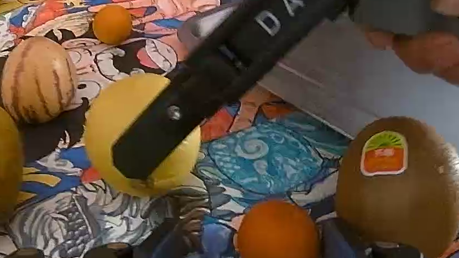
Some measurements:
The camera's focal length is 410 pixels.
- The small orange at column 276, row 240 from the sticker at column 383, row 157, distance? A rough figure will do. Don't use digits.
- five centimetres
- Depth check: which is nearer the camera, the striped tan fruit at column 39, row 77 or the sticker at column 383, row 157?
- the sticker
